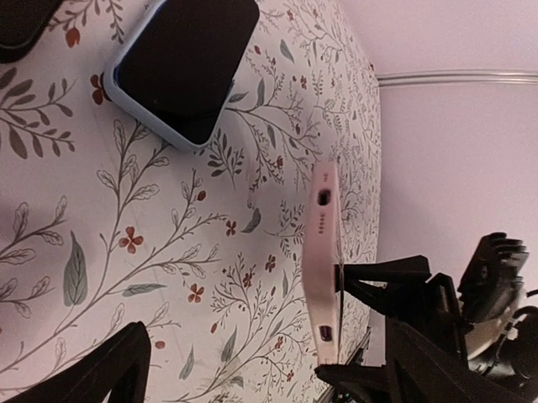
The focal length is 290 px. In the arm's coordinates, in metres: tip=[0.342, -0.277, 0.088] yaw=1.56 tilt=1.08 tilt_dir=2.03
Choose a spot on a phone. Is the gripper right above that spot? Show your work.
Phone: pixel (171, 75)
Going straight down, the gripper lands at: (133, 291)
Offset right in the image ≈ 0.016 m
Offset up in the image ≈ 0.116 m
Image right, in the arm's axes = (cos(yaw), sin(yaw)) = (cos(1.56), sin(1.56)) = (0.011, 1.000)
Image up, in the arm's axes = (-sin(yaw), cos(yaw)) = (-1.000, 0.011)
Move = offset right · image right + offset up · image up = 0.016 · (0.011, 1.000) + 0.116 · (-1.000, 0.011) = (-0.116, 0.017) m
Target = tip + move = (0.342, -0.277) + (-0.116, 0.017) = (0.226, -0.260) m
Distance to move = √((-0.116)² + 0.017²) = 0.117 m
Lined up (within 0.02 m)? 0.117 ≥ 0.02, so no
